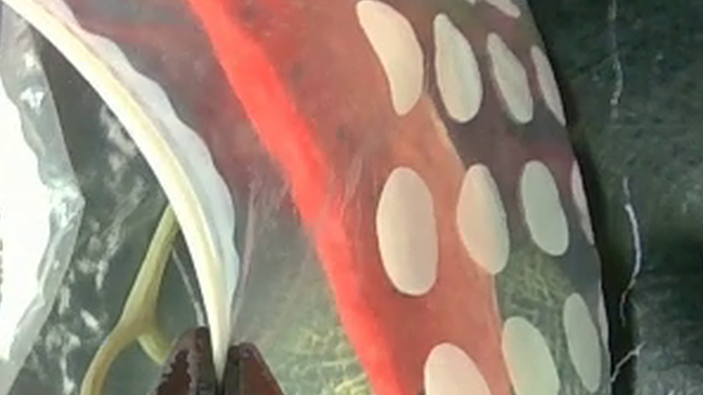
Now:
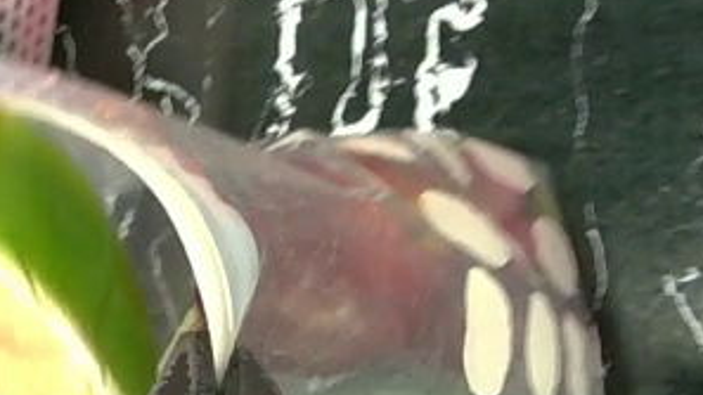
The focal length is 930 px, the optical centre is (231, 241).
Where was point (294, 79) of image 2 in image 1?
hidden
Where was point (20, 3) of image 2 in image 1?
out of view
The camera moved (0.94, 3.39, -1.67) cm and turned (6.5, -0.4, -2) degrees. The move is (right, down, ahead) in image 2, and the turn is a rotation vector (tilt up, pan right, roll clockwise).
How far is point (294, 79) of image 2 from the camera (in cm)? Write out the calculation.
Same point in image 1: hidden, so can't triangulate
Depth: about 42.2 cm
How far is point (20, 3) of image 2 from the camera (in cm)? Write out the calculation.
Same point in image 1: out of view, so can't triangulate
Depth: about 44.6 cm
